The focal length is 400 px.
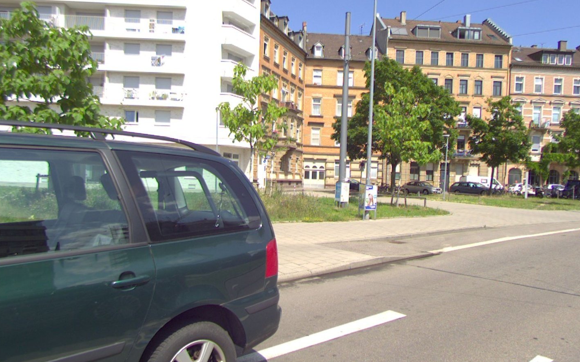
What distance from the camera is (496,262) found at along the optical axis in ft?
26.9

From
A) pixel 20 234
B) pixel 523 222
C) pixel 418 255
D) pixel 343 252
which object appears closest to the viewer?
pixel 20 234

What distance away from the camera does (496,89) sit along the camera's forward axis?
5558cm

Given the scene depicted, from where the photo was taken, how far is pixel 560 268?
7.73m

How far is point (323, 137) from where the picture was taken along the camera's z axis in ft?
167

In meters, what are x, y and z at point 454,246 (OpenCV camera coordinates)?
(4.14, 1.59, 10.34)

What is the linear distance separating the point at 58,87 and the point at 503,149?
35.8 meters

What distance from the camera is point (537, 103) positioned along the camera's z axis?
53186 mm

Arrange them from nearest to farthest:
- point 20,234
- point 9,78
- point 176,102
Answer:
point 20,234
point 9,78
point 176,102

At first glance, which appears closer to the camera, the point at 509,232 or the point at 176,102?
the point at 509,232

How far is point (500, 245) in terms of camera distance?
1086 centimetres

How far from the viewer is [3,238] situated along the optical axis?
296 cm

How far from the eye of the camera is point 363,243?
9.93 m

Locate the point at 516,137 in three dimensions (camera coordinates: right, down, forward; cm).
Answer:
(1898, -344, 3467)

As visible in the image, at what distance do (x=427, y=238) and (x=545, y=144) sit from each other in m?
50.8

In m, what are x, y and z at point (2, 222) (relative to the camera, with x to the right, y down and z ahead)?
(-2.23, 0.31, 3.06)

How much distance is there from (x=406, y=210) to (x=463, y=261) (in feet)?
34.2

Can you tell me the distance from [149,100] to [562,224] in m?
30.0

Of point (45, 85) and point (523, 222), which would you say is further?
point (523, 222)

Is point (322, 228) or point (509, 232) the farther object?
point (509, 232)

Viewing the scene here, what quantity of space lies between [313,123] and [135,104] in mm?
23158

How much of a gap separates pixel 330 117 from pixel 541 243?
135 feet

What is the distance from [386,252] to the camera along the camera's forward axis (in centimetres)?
876
